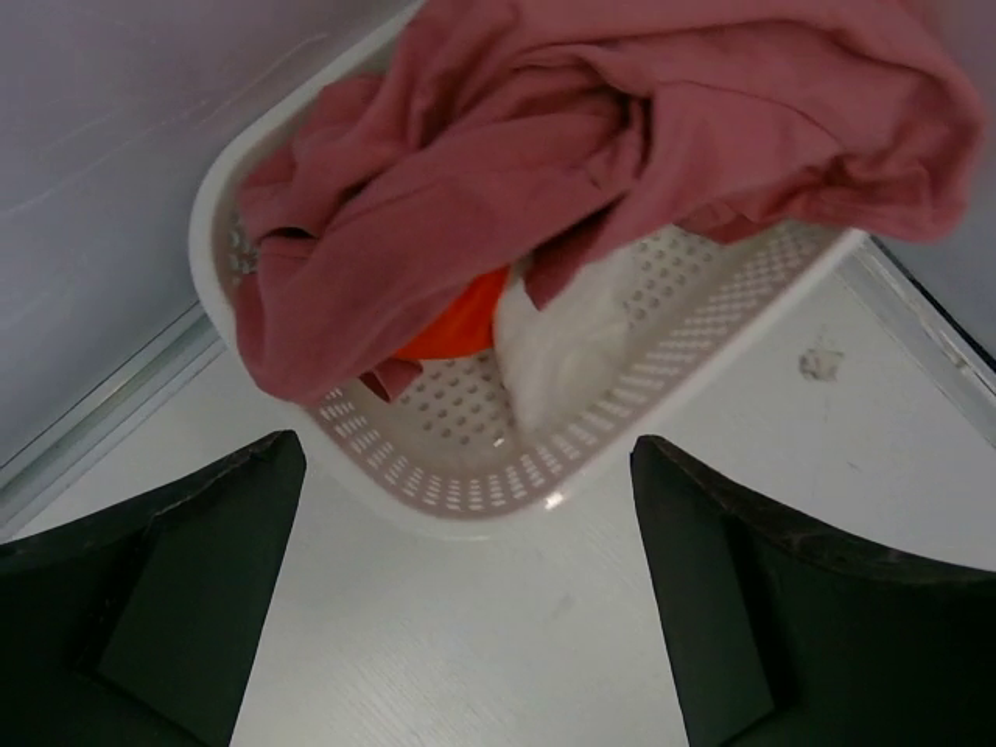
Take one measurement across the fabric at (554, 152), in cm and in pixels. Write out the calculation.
Real size ≈ 30.6 cm
Edge pixels: (249, 232), (942, 51)
Size in pixels = √((942 - 249)² + (232 - 51)²) = 716 px
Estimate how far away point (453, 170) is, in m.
0.216
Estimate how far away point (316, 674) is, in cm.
36.4
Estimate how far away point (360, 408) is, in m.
0.362
